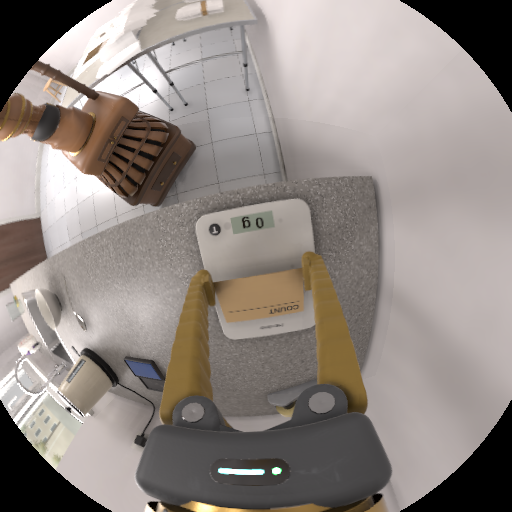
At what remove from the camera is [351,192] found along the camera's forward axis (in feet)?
0.82

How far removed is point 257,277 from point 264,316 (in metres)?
0.07

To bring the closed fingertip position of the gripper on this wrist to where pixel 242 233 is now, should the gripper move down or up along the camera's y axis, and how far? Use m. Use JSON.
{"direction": "up", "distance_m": 0.058}

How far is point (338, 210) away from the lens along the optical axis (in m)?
0.26

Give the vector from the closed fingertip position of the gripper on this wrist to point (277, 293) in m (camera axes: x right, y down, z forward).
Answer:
(0.028, 0.026, 0.006)

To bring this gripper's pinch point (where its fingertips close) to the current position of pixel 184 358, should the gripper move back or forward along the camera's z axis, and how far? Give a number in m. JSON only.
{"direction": "back", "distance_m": 0.153}

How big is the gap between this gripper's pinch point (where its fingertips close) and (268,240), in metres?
0.05

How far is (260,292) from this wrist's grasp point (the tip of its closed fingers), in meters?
0.02

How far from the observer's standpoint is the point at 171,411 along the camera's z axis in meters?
0.04

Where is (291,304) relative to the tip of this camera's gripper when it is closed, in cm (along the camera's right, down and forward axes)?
(5.0, 4.5, 1.5)

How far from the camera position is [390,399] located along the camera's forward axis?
0.21 m

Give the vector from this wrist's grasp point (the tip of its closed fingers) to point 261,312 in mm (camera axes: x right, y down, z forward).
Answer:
(6, 57, 18)

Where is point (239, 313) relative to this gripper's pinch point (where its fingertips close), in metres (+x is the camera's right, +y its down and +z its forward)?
(-0.026, 0.059, 0.018)

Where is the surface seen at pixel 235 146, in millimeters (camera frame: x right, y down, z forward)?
(-139, -740, 1033)

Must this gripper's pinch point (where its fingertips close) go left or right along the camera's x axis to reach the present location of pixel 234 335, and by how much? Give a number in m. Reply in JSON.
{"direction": "left", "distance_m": 0.040}

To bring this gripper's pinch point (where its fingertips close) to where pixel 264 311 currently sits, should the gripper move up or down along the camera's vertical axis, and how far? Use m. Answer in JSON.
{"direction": "down", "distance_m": 0.056}

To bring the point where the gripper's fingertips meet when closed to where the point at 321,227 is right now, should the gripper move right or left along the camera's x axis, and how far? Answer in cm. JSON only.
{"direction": "right", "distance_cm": 10.2}

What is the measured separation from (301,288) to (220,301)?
0.12 m

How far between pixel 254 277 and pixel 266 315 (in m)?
0.07

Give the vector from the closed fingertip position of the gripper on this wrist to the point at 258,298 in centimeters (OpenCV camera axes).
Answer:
(0.2, 3.3, 0.8)
